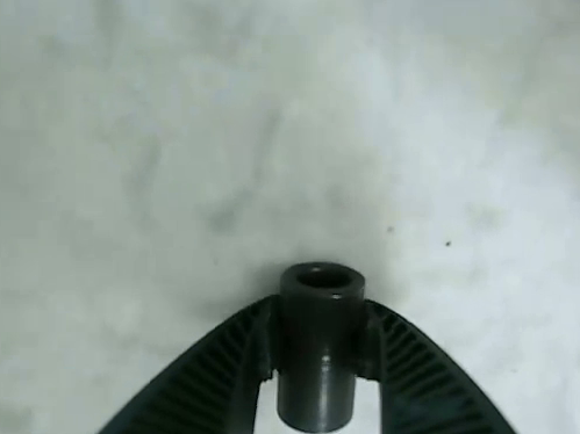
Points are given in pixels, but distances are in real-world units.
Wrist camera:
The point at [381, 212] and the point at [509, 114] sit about 4 centimetres from each other.
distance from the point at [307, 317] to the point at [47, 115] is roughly 8 centimetres
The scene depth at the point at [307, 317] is 12 centimetres.
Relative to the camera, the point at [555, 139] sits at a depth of 12 centimetres.
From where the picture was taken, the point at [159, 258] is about 14 centimetres away.
